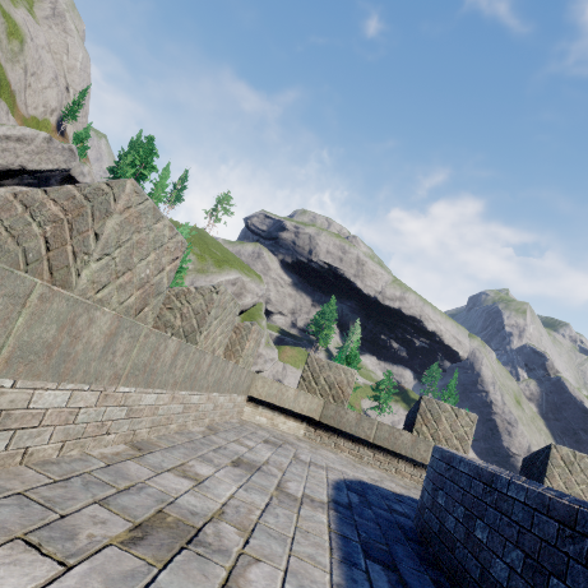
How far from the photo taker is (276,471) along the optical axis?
515 centimetres

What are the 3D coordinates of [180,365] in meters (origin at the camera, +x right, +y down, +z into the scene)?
(-1.26, 0.78, 4.40)

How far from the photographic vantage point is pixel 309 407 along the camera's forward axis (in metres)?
10.1

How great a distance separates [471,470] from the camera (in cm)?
391

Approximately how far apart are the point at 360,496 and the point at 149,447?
322 cm

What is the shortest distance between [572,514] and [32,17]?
91233mm

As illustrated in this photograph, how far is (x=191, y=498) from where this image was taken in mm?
3012

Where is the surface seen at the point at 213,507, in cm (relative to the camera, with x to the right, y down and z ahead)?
(-61, 157, 304)

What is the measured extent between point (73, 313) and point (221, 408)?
502 cm

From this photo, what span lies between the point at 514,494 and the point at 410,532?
2197mm

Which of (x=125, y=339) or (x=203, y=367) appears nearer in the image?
(x=125, y=339)

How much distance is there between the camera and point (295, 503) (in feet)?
13.6

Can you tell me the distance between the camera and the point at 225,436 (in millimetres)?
6055

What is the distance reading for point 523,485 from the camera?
9.73ft

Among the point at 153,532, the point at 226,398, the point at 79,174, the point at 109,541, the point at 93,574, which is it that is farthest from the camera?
the point at 79,174

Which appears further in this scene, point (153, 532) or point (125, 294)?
point (125, 294)

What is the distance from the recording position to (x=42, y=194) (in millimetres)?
2985

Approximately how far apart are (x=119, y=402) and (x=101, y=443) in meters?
0.34

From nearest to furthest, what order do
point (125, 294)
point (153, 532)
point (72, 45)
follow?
point (153, 532), point (125, 294), point (72, 45)

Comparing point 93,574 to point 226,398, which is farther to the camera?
point 226,398

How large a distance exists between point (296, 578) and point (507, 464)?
95.5 meters

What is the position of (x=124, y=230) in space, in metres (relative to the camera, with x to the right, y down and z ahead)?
(-1.33, -0.50, 3.06)

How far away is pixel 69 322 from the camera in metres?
2.36
